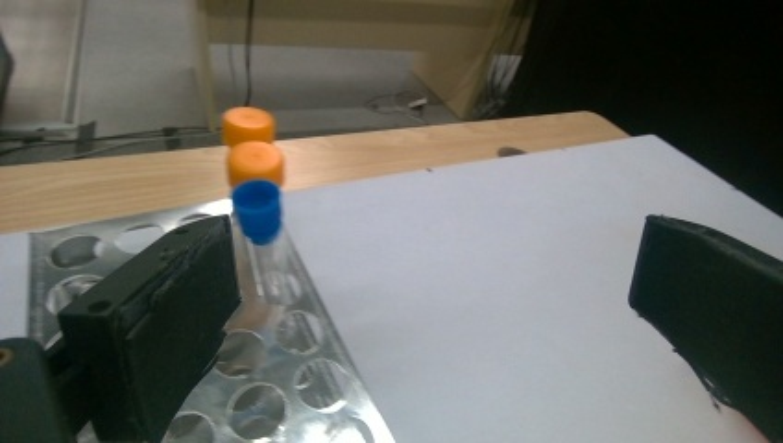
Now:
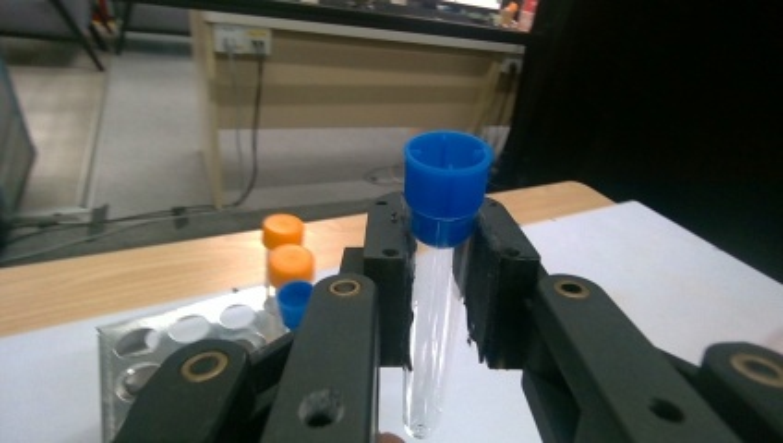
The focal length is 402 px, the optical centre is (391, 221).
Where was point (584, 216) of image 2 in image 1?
[596, 148]
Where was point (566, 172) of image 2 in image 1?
[579, 103]
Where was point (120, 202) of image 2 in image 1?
[108, 119]
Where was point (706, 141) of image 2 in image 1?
[734, 76]
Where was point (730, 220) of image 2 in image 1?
[744, 164]
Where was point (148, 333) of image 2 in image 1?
[96, 242]
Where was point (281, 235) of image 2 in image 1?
[245, 129]
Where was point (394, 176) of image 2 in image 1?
[396, 104]
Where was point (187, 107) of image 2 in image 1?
[177, 20]
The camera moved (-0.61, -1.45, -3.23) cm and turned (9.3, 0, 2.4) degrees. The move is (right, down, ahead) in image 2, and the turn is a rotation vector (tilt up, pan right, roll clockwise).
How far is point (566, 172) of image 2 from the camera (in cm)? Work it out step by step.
In image 1: (579, 103)
Lens distortion: small
Without the rotation = (579, 103) rotated by (-9.3, 0, -2.4) degrees = (569, 164)
Parallax in y = 164 - 172 = -8 px, too small to triangulate
Depth by eye: about 146.9 cm
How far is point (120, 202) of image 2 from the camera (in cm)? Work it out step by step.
In image 1: (108, 119)
Lens distortion: small
Without the rotation = (108, 119) rotated by (-9.3, 0, -2.4) degrees = (112, 198)
Parallax in x = 112 - 120 = -8 px, too small to triangulate
Depth by eye: about 152.7 cm
